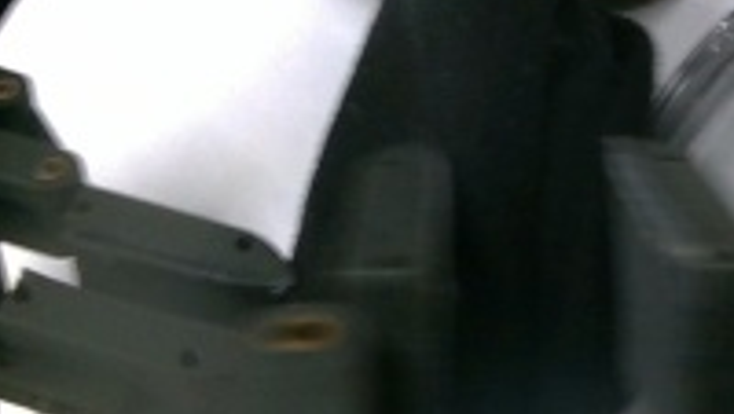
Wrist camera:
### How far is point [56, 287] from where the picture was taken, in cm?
~12.7 cm

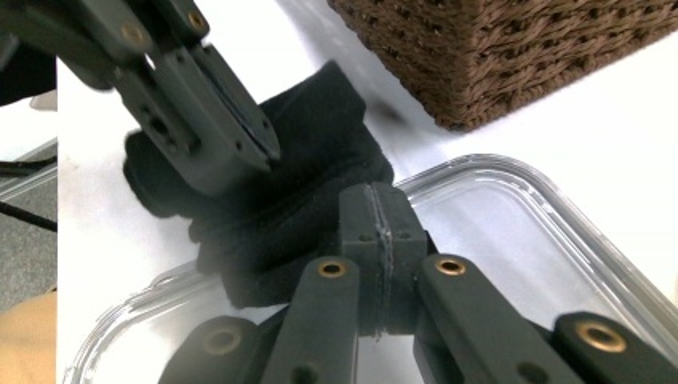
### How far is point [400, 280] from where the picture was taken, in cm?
~7.1 cm

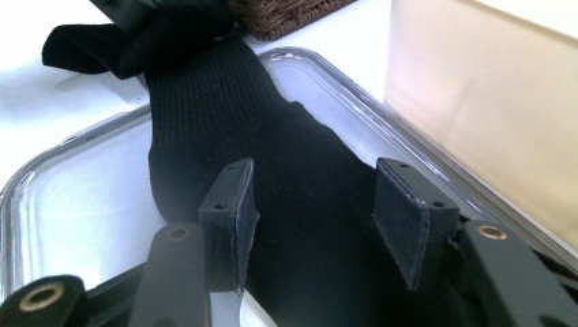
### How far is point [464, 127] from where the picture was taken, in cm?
~12.7 cm

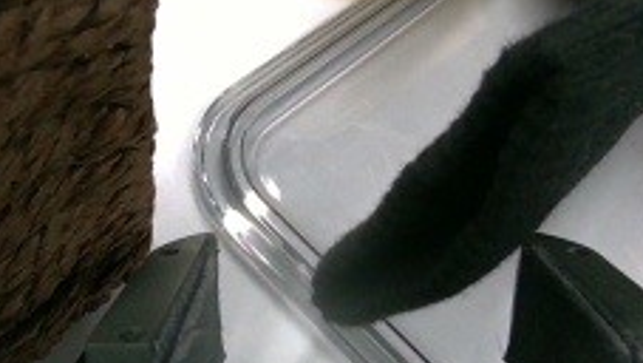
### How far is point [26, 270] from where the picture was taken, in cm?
~9.3 cm

